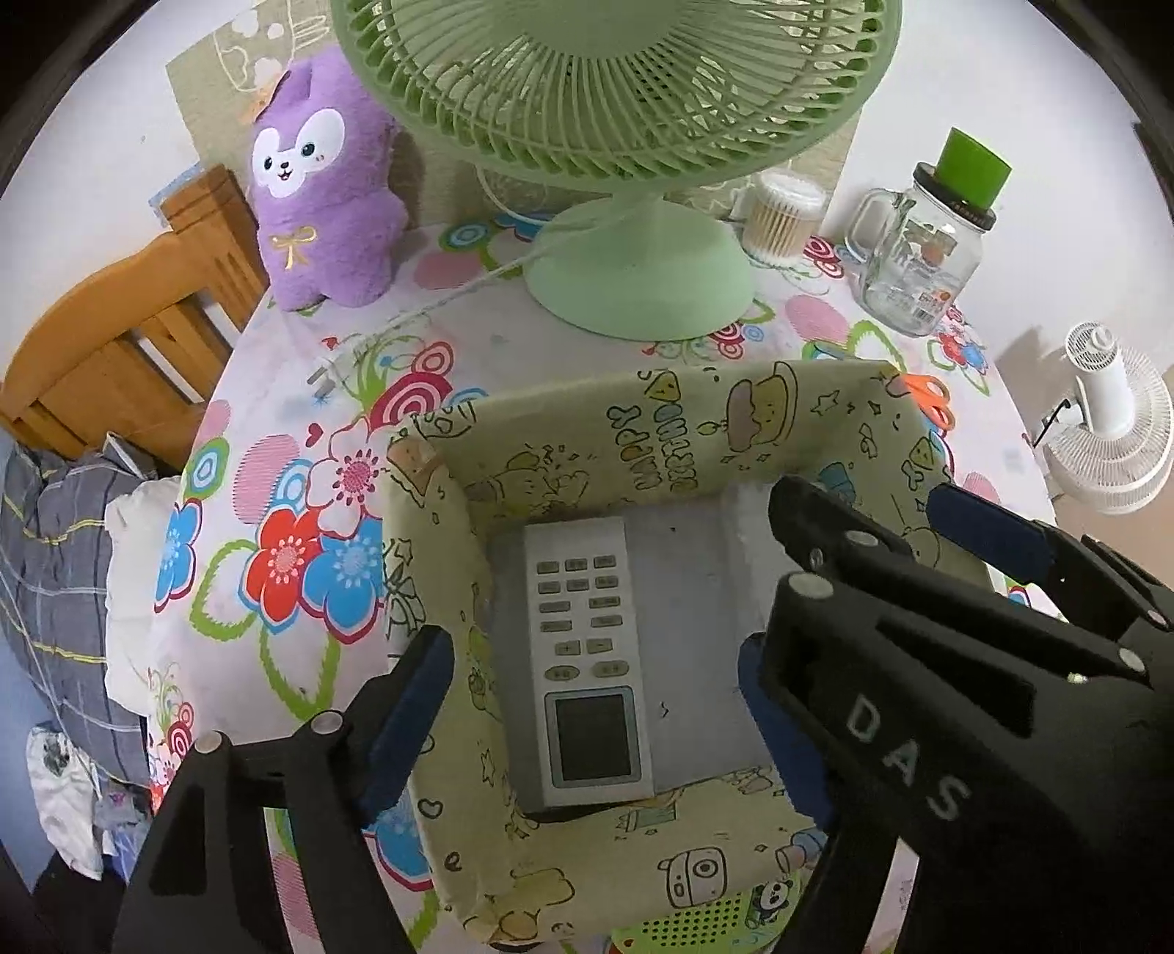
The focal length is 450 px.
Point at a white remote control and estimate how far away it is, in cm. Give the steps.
Location: (585, 650)
Edges: (531, 667), (638, 657)
Apparent size = √((638 - 531)² + (667 - 657)²) = 107 px
Real size ≈ 4.3 cm
Depth = focal length × real size / apparent size = 450 × 4.3 / 107 = 18.1 cm
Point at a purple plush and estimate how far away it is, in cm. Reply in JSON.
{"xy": [328, 210], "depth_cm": 21.9}
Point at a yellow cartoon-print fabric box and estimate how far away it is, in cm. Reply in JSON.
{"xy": [580, 448], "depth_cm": 15.6}
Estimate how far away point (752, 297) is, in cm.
29.2
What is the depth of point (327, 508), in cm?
22.7
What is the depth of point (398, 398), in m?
0.255
